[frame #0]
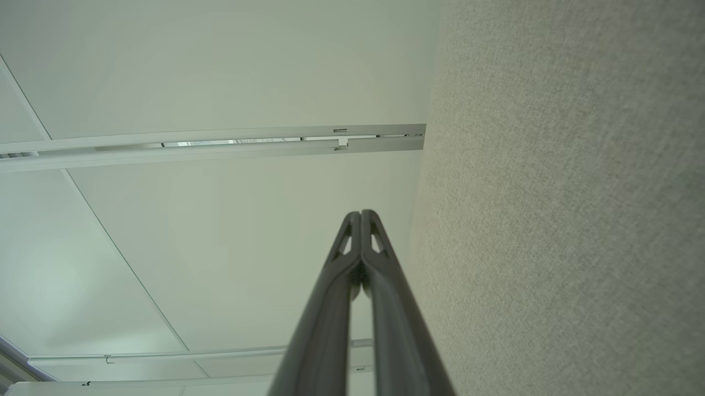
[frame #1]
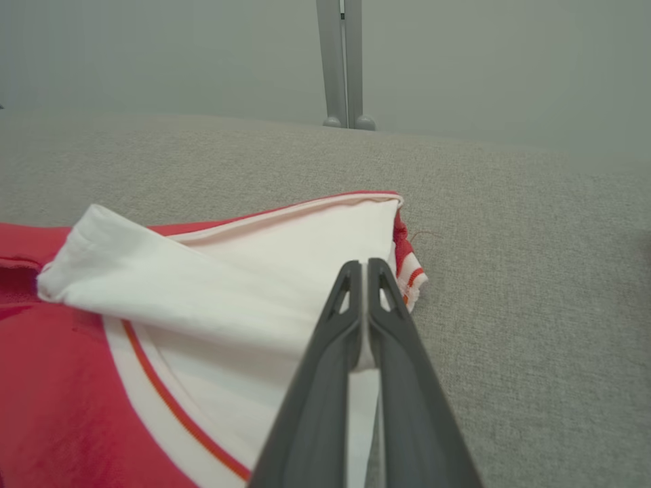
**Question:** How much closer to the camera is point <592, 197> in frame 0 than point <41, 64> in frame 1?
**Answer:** 26.9 in

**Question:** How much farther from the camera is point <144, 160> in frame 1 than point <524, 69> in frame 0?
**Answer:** 5.5 in

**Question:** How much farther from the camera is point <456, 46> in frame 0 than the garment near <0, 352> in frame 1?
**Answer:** 4.4 in

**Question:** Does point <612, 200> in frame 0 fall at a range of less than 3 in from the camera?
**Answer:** No

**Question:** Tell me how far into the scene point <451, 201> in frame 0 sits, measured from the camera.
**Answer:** 11.5 in

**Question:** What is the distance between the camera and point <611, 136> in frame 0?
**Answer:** 4.7 in

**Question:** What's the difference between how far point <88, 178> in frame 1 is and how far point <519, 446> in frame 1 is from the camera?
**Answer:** 6.7 in

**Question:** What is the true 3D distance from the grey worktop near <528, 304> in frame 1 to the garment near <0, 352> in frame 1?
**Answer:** 10.4 in

